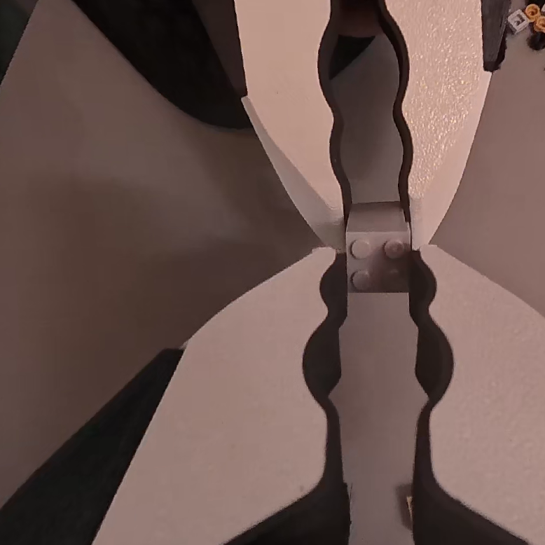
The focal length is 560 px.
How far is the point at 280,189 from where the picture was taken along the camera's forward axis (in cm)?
26.6

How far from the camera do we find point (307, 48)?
0.16 m

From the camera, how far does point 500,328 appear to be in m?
0.09

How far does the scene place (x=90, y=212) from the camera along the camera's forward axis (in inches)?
11.23

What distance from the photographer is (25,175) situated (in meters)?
0.30

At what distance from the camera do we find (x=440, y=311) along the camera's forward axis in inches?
3.92

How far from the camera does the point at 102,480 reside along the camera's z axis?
77 mm

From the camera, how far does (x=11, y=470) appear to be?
0.27 meters
